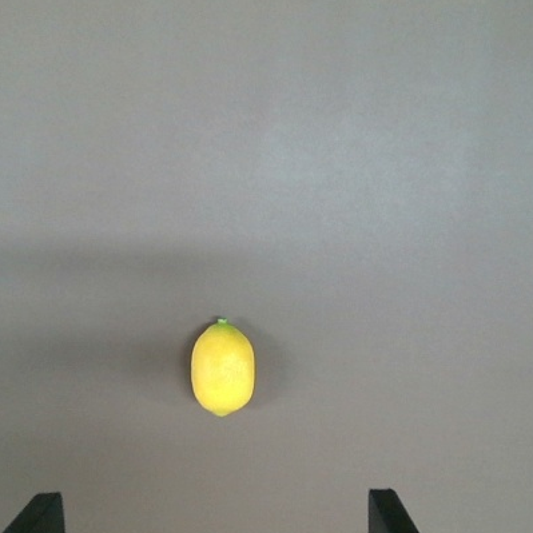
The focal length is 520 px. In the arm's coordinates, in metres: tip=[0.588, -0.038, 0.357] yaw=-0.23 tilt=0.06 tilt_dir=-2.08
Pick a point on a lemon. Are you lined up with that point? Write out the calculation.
Lemon: at (222, 368)
Going straight down, the gripper lands at: (243, 307)
Error right in the image ≈ -0.018 m
Error up in the image ≈ -0.045 m
Image right, in the arm's axes = (cos(yaw), sin(yaw)) = (cos(-0.23), sin(-0.23)) = (0.974, -0.228)
Image up, in the arm's axes = (-sin(yaw), cos(yaw)) = (0.228, 0.974)
Move = error right × image right + error up × image up = -0.018 × (0.974, -0.228) + (-0.045) × (0.228, 0.974) = (-0.028, -0.040) m
New position = tip + move = (0.588, -0.038) + (-0.028, -0.040) = (0.560, -0.078) m
Distance to move = √((-0.028)² + (-0.040)²) = 0.049 m
Lined up (within 0.02 m)? 0.049 ≥ 0.02, so no
